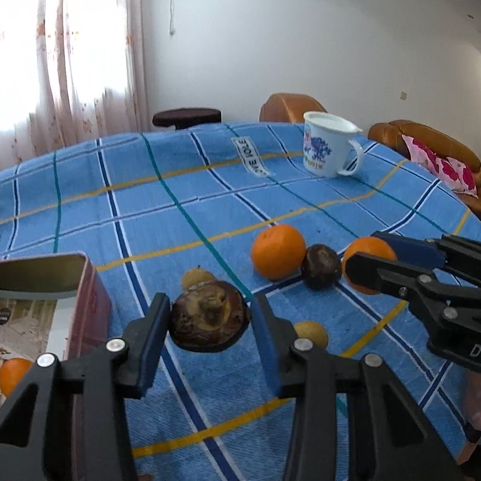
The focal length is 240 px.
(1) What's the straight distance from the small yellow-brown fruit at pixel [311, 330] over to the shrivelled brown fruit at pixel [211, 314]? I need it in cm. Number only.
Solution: 7.2
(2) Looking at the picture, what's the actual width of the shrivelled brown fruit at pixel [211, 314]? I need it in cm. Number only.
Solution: 4.0
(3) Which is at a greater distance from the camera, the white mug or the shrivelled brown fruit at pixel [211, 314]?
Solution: white mug
